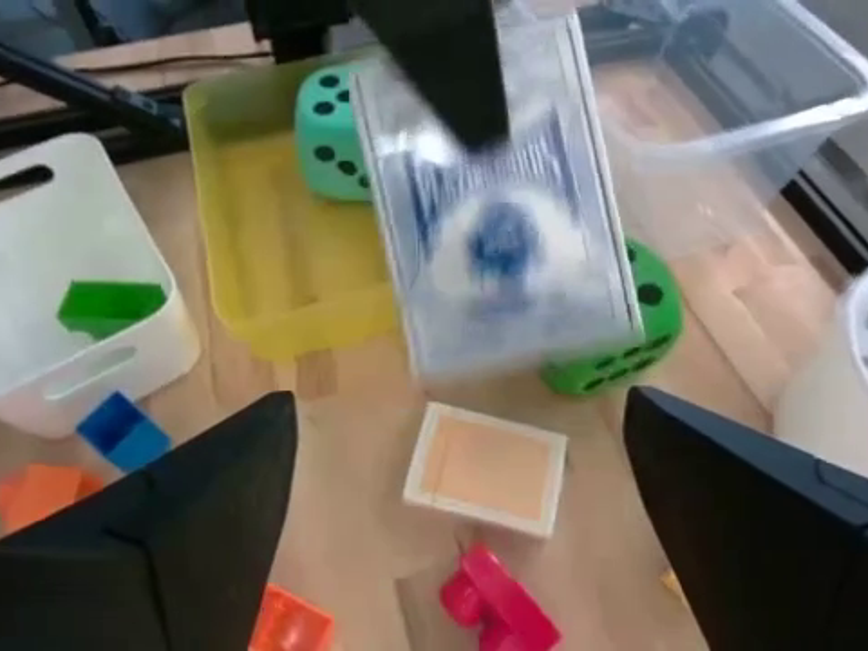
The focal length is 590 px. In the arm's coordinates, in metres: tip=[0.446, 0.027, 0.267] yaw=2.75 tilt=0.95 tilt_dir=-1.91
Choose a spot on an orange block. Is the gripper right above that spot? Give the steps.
Orange block: pixel (42, 489)
Where the gripper would land: (472, 615)
Gap right in the picture: about -0.250 m
Gap up in the picture: about 0.066 m
Picture right, in the arm's axes = (cos(yaw), sin(yaw)) = (cos(2.75), sin(2.75)) = (-0.924, 0.382)
Picture up, in the arm's axes = (-sin(yaw), cos(yaw)) = (-0.382, -0.924)
Move = gap right * picture right + gap up * picture up = -0.250 * (-0.924, 0.382) + 0.066 * (-0.382, -0.924) = (0.206, -0.156) m
Target = tip + move = (0.446, 0.027) + (0.206, -0.156) = (0.652, -0.129) m
Length of the move = sqrt(0.206^2 + (-0.156)^2) = 0.258 m
Lined up (within 0.02 m)? 0.258 >= 0.02, so no
